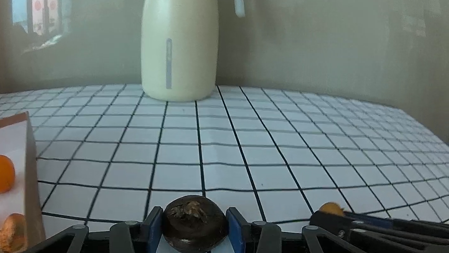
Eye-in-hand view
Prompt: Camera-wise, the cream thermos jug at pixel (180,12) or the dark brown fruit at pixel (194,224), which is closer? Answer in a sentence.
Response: Weighing the cream thermos jug at pixel (180,12) against the dark brown fruit at pixel (194,224) for camera distance, the nearer is the dark brown fruit.

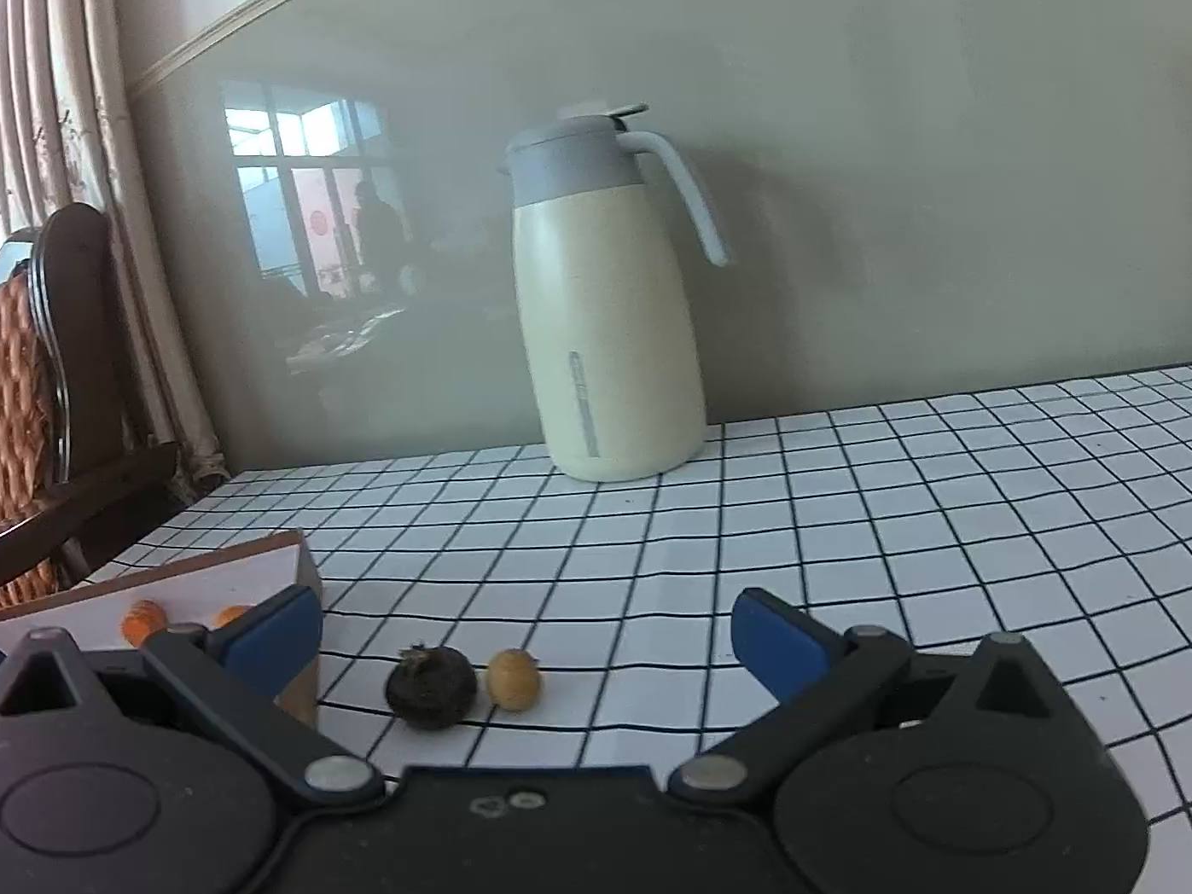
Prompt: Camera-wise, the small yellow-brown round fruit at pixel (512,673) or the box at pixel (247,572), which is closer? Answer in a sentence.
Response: Weighing the small yellow-brown round fruit at pixel (512,673) against the box at pixel (247,572) for camera distance, the nearer is the small yellow-brown round fruit.

